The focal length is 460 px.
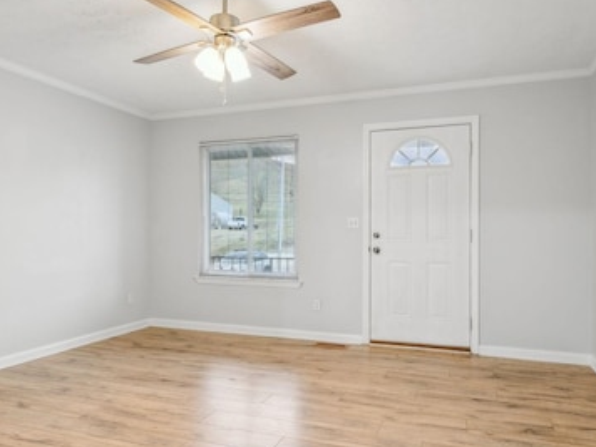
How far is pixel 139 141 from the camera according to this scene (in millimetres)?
5403

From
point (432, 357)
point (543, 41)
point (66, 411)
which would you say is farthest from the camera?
point (432, 357)

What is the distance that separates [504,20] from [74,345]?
179 inches

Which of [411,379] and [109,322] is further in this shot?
[109,322]

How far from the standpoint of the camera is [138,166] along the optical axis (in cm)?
538

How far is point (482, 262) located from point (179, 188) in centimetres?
338

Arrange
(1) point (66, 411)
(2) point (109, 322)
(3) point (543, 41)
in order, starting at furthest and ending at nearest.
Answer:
(2) point (109, 322), (3) point (543, 41), (1) point (66, 411)

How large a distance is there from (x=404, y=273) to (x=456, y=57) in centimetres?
199

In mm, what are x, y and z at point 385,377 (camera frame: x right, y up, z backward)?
(688, -1214, -3610)

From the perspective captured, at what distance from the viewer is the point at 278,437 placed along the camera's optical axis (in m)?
2.51

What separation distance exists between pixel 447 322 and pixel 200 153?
10.6 ft

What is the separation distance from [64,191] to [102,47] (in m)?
1.53

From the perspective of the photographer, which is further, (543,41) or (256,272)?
(256,272)

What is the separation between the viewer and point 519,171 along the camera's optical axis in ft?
13.8

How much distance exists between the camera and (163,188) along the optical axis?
551 centimetres

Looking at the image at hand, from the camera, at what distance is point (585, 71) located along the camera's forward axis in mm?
4025

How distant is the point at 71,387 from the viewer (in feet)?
10.9

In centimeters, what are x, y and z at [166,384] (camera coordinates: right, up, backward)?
(-98, -120, -341)

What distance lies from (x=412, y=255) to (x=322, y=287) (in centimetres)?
98

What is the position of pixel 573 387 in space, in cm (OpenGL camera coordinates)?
(200, -120, -336)

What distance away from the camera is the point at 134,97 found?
4.87m

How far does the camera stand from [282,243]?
16.7 feet

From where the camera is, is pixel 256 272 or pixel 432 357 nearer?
pixel 432 357
